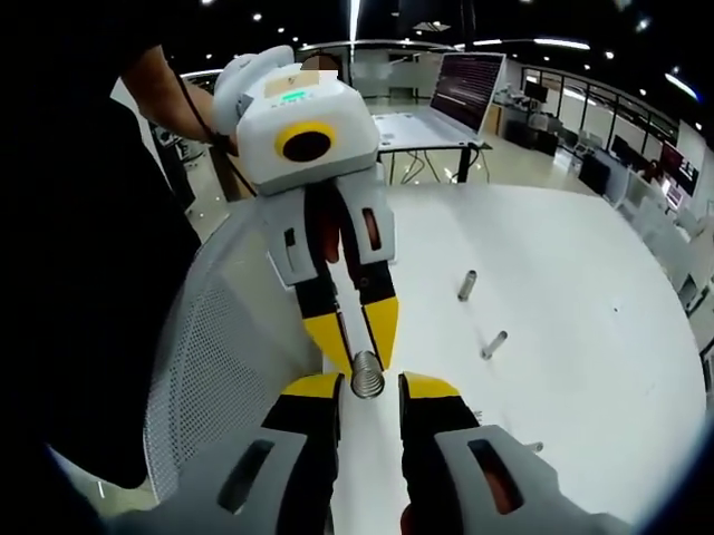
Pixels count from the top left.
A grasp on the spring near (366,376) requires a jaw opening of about 2 cm.
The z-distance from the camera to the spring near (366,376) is 12 cm.
